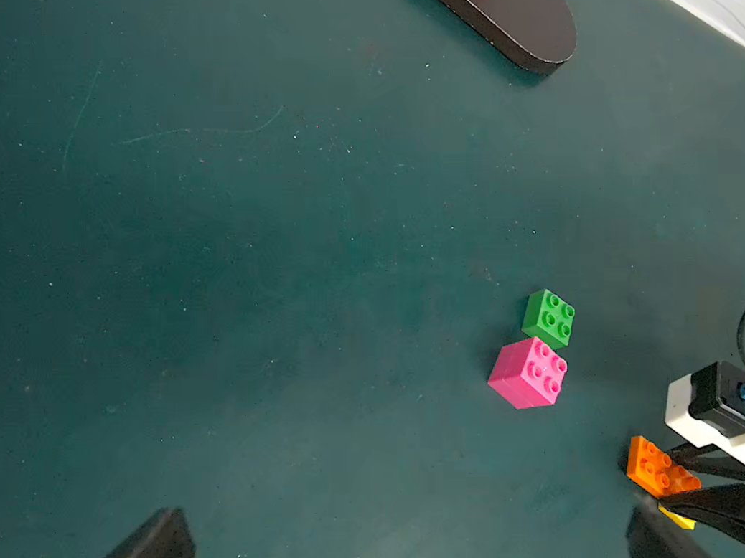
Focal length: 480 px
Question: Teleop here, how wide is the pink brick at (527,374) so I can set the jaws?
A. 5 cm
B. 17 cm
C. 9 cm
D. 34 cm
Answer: A. 5 cm

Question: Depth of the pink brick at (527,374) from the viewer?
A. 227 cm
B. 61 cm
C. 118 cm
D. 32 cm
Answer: D. 32 cm

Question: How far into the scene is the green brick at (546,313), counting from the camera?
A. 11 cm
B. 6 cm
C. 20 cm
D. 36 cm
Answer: D. 36 cm

